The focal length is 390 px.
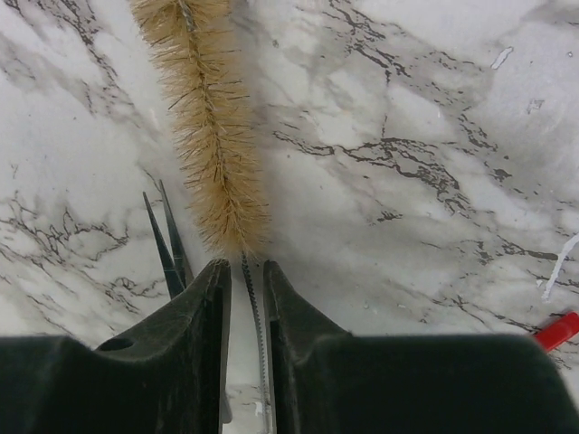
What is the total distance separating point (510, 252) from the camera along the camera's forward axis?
0.445 feet

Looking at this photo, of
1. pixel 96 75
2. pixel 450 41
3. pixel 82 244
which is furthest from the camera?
pixel 82 244

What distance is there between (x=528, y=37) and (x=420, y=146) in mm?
40

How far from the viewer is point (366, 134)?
0.129 metres

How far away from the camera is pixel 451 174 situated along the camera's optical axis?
0.423 ft

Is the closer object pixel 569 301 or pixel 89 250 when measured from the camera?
pixel 569 301

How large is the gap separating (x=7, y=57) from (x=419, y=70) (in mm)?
146

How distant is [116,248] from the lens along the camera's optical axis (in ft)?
0.532

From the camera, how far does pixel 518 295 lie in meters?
0.141

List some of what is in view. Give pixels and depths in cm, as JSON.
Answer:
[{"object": "brown-bristle brush", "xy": [209, 117], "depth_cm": 13.4}]

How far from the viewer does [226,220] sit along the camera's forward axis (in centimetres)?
14.7

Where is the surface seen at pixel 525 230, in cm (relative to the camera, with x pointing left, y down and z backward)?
(-7.6, 0.4, -13.2)

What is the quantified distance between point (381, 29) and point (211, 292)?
90 mm

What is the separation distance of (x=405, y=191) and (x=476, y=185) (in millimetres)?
21

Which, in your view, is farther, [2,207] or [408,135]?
[2,207]

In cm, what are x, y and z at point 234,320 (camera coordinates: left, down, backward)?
(2.3, 4.4, -16.5)

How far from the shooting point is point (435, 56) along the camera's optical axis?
0.385 ft

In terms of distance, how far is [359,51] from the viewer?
0.120 metres
